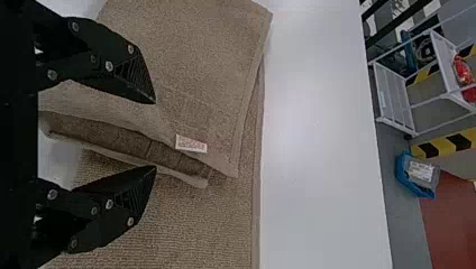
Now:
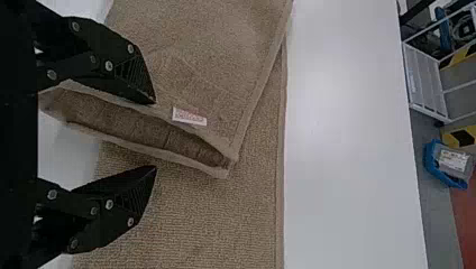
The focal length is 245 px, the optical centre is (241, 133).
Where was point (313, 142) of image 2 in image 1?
[288, 153]
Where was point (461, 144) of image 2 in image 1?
[428, 155]
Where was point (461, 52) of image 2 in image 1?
[424, 71]
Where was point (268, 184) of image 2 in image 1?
[245, 192]
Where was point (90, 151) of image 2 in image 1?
[72, 161]
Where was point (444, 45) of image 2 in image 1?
[409, 64]
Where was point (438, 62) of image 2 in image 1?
[405, 79]
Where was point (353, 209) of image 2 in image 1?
[324, 215]
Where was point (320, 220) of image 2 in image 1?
[294, 226]
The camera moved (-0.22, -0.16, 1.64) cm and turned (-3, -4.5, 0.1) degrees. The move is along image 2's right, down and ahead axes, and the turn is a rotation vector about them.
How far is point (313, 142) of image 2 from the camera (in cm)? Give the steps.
Same point in image 1: (288, 153)
Lens distortion: small
With the camera's turn undone = (288, 153) rotated by (3, 4.5, -0.1) degrees = (308, 140)
Disparity in x = 308 − 313 = -5 px, too small to triangulate
Depth ≈ 27.8 cm
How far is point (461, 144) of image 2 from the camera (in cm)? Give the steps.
Same point in image 1: (428, 155)
Lens distortion: small
With the camera's turn undone = (428, 155) rotated by (3, 4.5, -0.1) degrees = (460, 143)
Disparity in x = 460 − 461 = -1 px, too small to triangulate
Depth ≈ 170.4 cm
